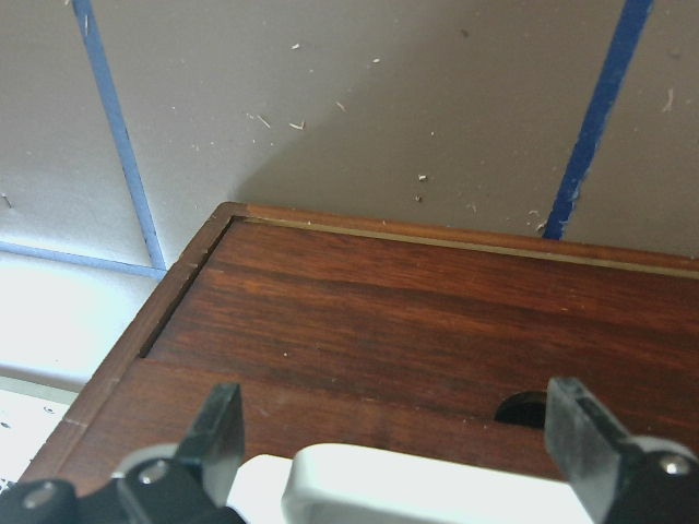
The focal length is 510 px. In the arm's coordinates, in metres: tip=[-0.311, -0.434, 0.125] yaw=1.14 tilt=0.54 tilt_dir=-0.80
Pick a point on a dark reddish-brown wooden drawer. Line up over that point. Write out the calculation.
Dark reddish-brown wooden drawer: at (415, 329)
Going straight down, the gripper lands at: (438, 173)
Offset right in the picture ≈ 0.000 m
Offset up in the picture ≈ -0.035 m
Picture right, in the arm's axes = (cos(yaw), sin(yaw)) = (cos(1.14), sin(1.14)) = (0.418, 0.909)
Picture up, in the arm's axes = (-sin(yaw), cos(yaw)) = (-0.909, 0.418)
Move = offset right * picture right + offset up * picture up = 0.000 * (0.418, 0.909) + (-0.035) * (-0.909, 0.418) = (0.032, -0.015) m
Goal = tip + move = (-0.311, -0.434) + (0.032, -0.015) = (-0.279, -0.449) m
Distance to move = sqrt(0.032^2 + (-0.015)^2) = 0.035 m
Lined up before the move (within 0.02 m)? 0.035 >= 0.02, so no
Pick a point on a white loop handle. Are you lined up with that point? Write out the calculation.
White loop handle: at (404, 485)
Going straight down, the gripper lands at: (438, 173)
Offset right in the picture ≈ 0.006 m, ignoring height (the point only appears left of the landing spot because of the viewpoint)
Offset up in the picture ≈ -0.035 m
Picture right, in the arm's axes = (cos(yaw), sin(yaw)) = (cos(1.14), sin(1.14)) = (0.418, 0.909)
Picture up, in the arm's axes = (-sin(yaw), cos(yaw)) = (-0.909, 0.418)
Move = offset right * picture right + offset up * picture up = 0.006 * (0.418, 0.909) + (-0.035) * (-0.909, 0.418) = (0.034, -0.009) m
Goal = tip + move = (-0.311, -0.434) + (0.034, -0.009) = (-0.277, -0.443) m
Distance to move = sqrt(0.034^2 + (-0.009)^2) = 0.035 m
Lined up (within 0.02 m)? 0.035 >= 0.02, so no
